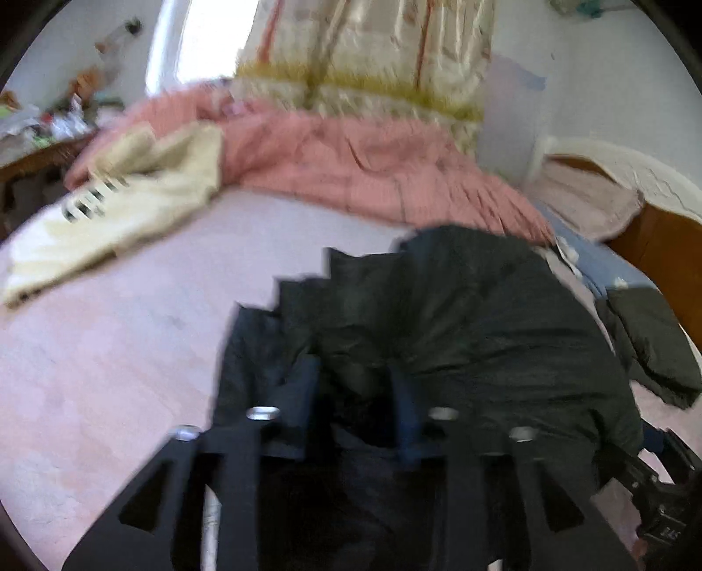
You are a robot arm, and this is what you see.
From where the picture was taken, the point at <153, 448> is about 4.9 inches away.
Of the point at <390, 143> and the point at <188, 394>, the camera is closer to the point at <188, 394>.
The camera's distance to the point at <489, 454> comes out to 2.3 inches.
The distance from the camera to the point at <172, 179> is 15.4 inches.
